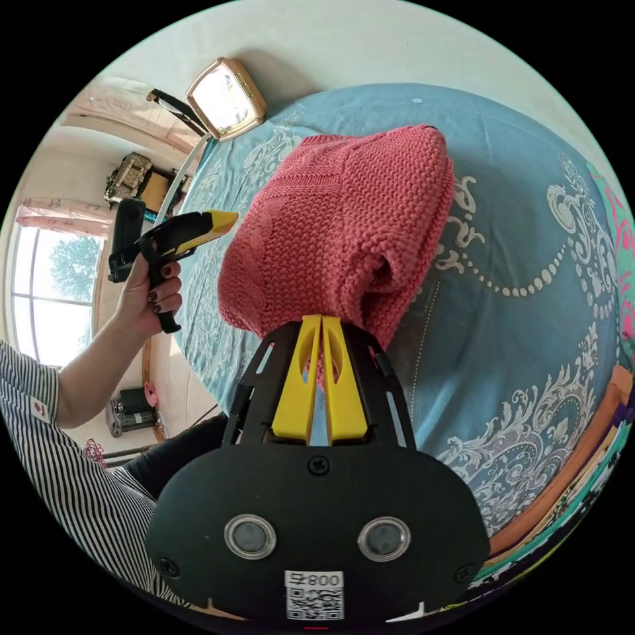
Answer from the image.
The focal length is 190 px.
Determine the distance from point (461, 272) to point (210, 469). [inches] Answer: Just about 10.0 inches.
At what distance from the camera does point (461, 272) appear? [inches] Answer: About 6.6 inches.
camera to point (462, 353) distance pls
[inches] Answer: It's 6.4 inches away.
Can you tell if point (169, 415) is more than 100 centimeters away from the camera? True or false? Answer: True
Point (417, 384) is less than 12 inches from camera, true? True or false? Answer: True
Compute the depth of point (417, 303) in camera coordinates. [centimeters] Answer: I'd estimate 19.2 centimeters.
